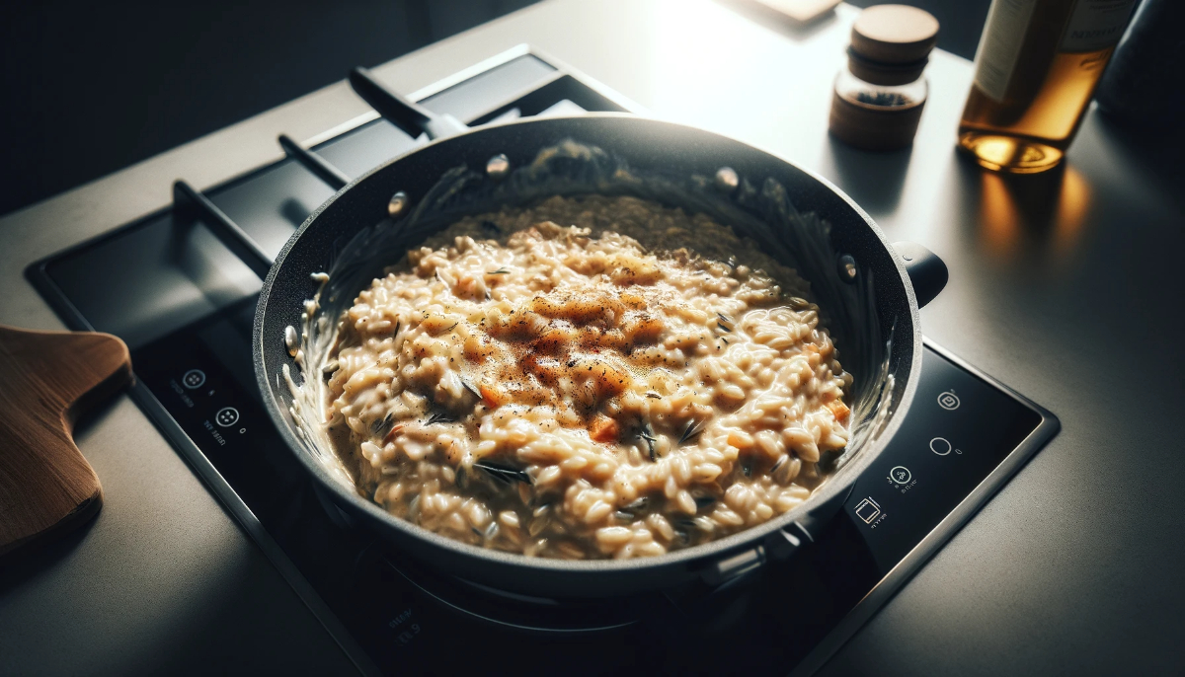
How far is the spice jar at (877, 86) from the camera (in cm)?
55.5
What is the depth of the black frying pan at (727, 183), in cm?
45.2
